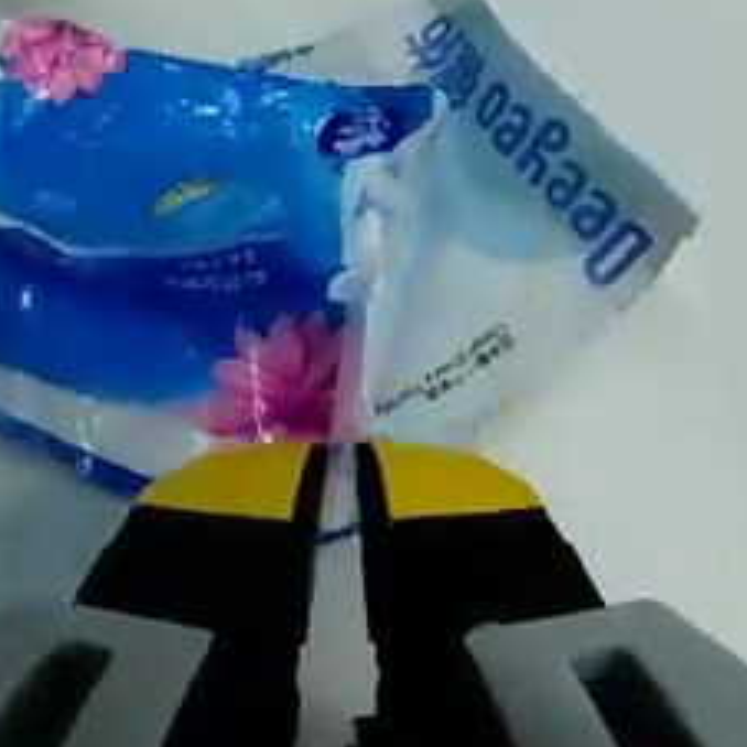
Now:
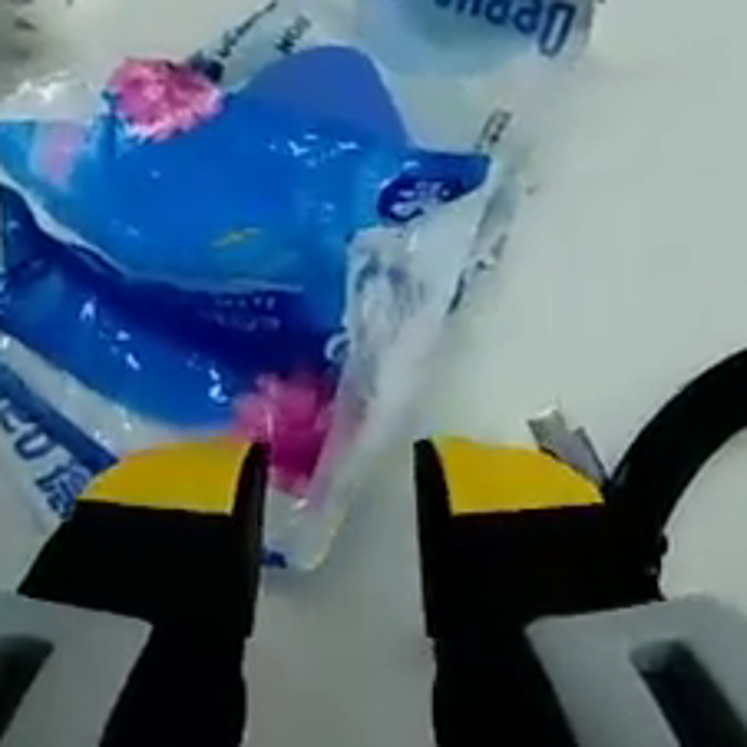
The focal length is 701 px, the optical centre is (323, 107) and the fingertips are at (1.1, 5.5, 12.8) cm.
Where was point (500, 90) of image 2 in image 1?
[521, 298]
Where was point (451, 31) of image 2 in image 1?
[501, 187]
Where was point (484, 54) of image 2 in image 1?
[527, 236]
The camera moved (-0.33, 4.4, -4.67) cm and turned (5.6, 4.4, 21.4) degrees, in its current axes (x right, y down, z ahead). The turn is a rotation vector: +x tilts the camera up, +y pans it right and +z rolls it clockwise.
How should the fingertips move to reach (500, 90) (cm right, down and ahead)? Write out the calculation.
Same point in image 1: (521, 298)
Lens distortion: significant, but it mostly cancels in the depth
Corrected for the turn = (521, 298) rotated by (-5.6, -4.4, -21.4) degrees = (538, 290)
Disparity in y = 290 − 90 = 200 px
Pixels from centre = 290 − 107 = 183 px
Depth = (focal length × move down − pixels from centre × move ahead) / disparity = (701 × 4.4 − 183 × (-4.67)) / 200 = (3084.4 − (-854.61)) / 200 = 3939.01 / 200 = 19.7 cm
Right of the camera = (x − centre x) × depth / focal length = (500 − 323) × 19.7 / 701 = 5.0 cm
Down from the camera = (y − centre y) × depth / focal length = (90 − 107) × 19.7 / 701 = -0.5 cm
Offset = (right, down, depth) − fingertips = (5.0, -0.5, 19.7) − (1.1, 5.5, 12.8) = (3.9, -6.0, 6.9) cm
Is that point where the fingertips would close? no
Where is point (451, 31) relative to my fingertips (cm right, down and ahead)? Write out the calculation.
Same point in image 1: (501, 187)
Lens distortion: small
Corrected for the turn = (501, 187) rotated by (-5.6, -4.4, -21.4) degrees = (477, 193)
Disparity in y = 193 − 31 = 162 px
Pixels from centre = 193 − 107 = 86 px
Depth = (focal length × move down − pixels from centre × move ahead) / disparity = (701 × 4.4 − 86 × (-4.67)) / 162 = (3084.4 − (-401.62)) / 162 = 3486.02 / 162 = 21.5 cm
Right of the camera = (x − centre x) × depth / focal length = (451 − 323) × 21.5 / 701 = 3.9 cm
Down from the camera = (y − centre y) × depth / focal length = (31 − 107) × 21.5 / 701 = -2.3 cm
Offset = (right, down, depth) − fingertips = (3.9, -2.3, 21.5) − (1.1, 5.5, 12.8) = (2.8, -7.8, 8.7) cm
Is that point where the fingertips would close? no
